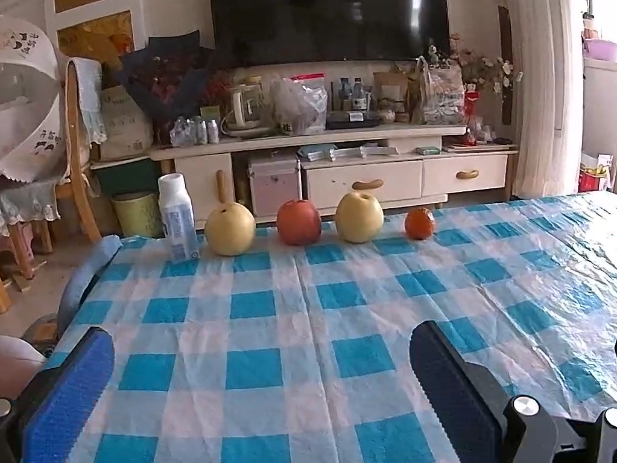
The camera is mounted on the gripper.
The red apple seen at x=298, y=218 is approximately 7.0 cm in width.
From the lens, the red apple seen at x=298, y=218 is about 57.4 cm away.
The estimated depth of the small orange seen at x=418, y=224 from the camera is 55.7 cm.
